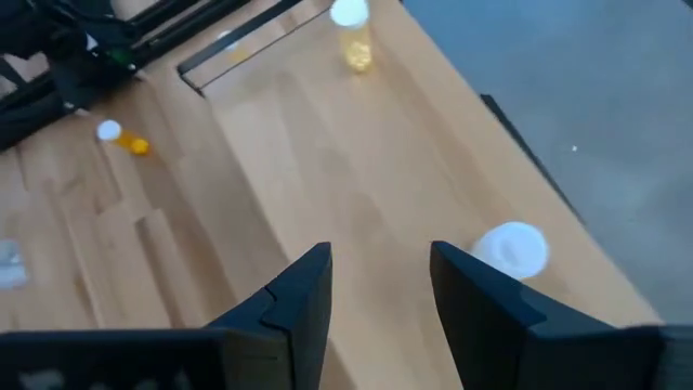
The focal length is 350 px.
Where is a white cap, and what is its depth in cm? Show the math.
Location: (511, 248)
Opposite edges: (486, 233), (546, 263)
Size in the image = sqrt((546 - 486)^2 + (263 - 233)^2) = 67 px
Actual size: about 3.5 cm
Depth = focal length * actual size / size in the image = 350 * 3.5 / 67 = 18.3 cm
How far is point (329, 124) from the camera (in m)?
0.30
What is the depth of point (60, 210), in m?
0.49
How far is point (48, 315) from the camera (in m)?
0.45
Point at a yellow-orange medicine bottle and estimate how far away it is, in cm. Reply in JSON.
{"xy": [360, 57], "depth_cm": 29.5}
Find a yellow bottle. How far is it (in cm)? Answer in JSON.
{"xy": [112, 133], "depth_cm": 43.8}
